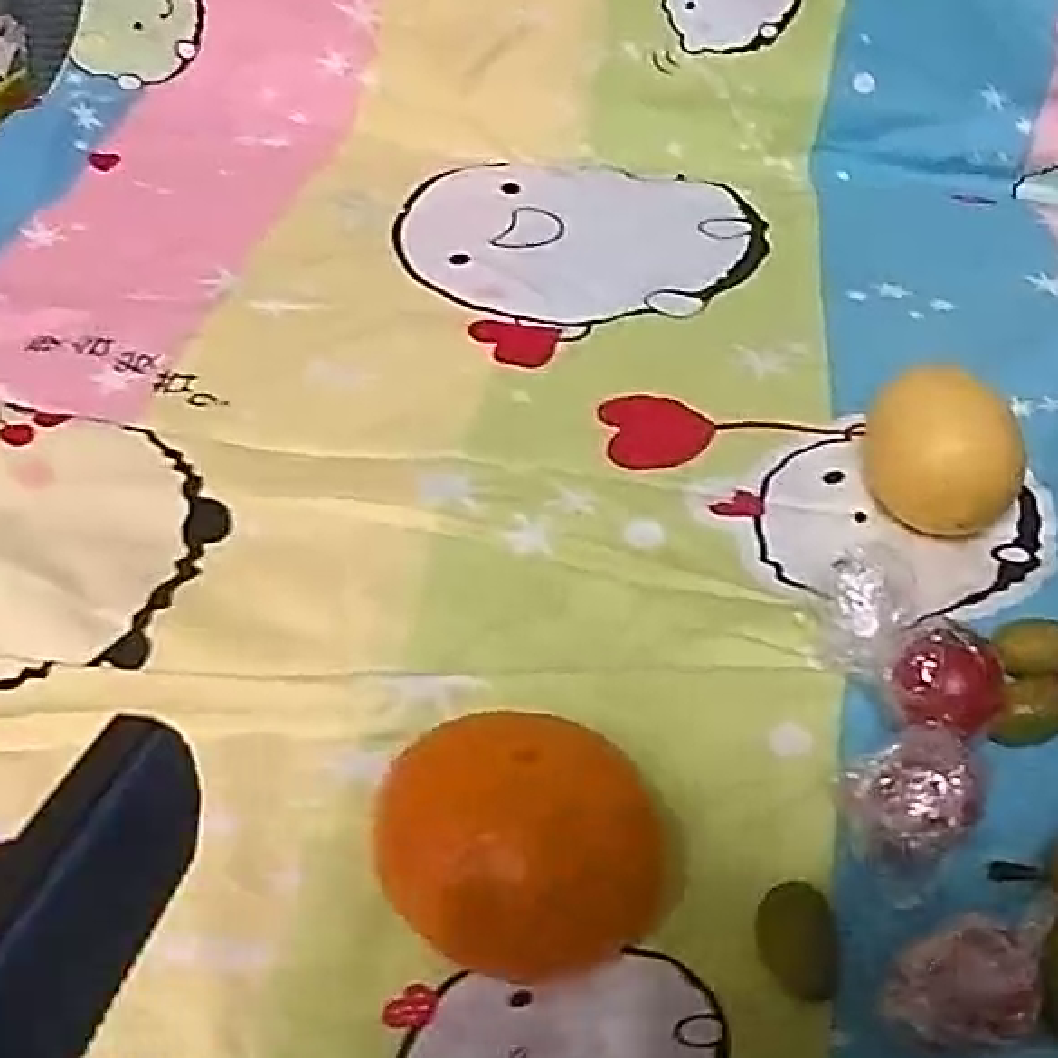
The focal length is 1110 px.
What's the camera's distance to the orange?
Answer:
21.7 cm
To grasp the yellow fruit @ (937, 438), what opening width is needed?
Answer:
5.1 cm
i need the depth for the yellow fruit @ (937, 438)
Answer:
34.3 cm
